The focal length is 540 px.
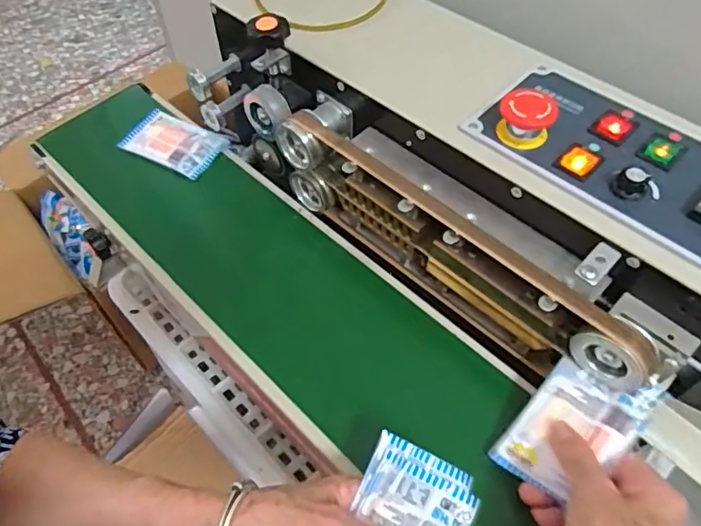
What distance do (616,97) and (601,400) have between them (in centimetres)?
23.7

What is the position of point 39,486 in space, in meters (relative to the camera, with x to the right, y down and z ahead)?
(-0.203, 0.145, 0.340)

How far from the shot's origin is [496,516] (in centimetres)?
42.2

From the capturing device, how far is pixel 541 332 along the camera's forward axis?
41.0 cm

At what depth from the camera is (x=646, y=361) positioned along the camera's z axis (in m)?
0.362

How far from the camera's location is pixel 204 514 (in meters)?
0.325

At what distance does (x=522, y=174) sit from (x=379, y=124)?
13.7 cm

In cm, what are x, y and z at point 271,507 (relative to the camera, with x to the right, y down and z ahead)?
(-4.6, 14.3, 31.5)

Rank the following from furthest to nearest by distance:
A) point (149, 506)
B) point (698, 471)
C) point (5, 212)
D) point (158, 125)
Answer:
point (5, 212)
point (158, 125)
point (698, 471)
point (149, 506)

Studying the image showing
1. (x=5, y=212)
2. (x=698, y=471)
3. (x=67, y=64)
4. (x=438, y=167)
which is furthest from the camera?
(x=67, y=64)

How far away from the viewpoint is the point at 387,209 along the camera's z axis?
0.451 metres

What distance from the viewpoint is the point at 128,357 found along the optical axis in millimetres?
912

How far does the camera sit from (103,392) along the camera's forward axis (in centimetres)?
87.6

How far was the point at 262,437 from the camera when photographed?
0.557 meters

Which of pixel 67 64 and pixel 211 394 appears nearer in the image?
pixel 211 394

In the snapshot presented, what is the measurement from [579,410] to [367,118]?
0.960 ft

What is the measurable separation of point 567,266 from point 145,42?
1369 millimetres

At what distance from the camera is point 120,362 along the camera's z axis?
2.978 feet

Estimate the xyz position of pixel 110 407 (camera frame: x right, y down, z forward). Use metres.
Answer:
(-0.394, 0.236, 0.864)

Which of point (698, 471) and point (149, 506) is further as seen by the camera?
point (698, 471)

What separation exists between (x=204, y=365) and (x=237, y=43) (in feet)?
1.146

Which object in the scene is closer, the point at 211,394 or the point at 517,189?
the point at 517,189

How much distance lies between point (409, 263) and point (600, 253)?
16.8cm
